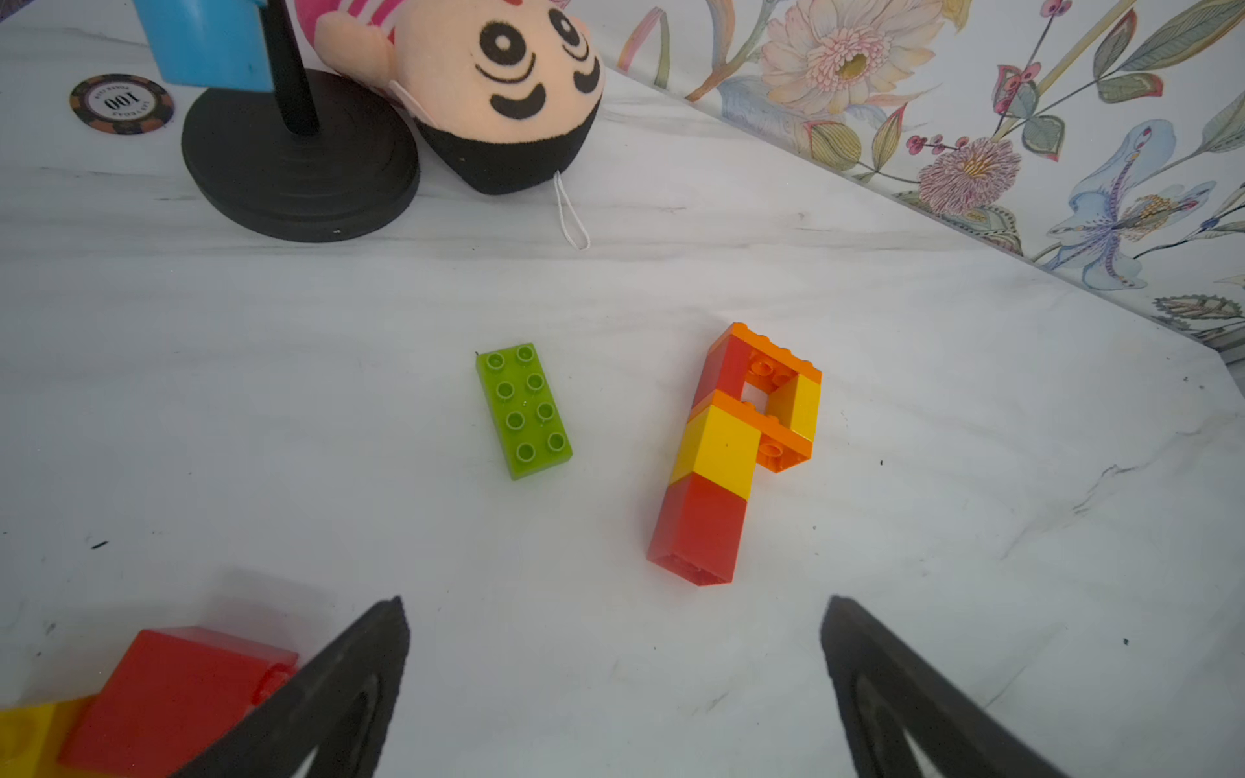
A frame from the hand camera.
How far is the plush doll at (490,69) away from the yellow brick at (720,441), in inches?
Approximately 8.2 inches

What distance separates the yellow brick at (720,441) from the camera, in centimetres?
Approximately 22.6 centimetres

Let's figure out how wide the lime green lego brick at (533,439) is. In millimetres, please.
Approximately 31 millimetres

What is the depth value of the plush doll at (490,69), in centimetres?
Approximately 21.3 centimetres

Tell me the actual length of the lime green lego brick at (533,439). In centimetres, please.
Approximately 6.4 centimetres

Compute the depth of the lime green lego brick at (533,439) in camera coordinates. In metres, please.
Approximately 0.218 metres

